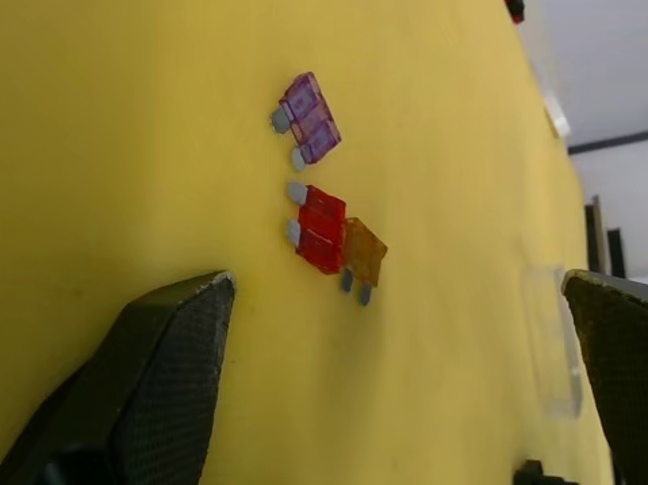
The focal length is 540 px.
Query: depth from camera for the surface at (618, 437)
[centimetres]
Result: 7.9
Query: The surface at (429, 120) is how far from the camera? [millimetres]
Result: 214
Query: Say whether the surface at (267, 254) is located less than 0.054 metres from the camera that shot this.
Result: No.
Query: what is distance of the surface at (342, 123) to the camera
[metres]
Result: 0.149
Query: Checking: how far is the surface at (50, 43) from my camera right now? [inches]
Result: 3.1
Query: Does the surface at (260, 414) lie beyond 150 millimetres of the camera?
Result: No.
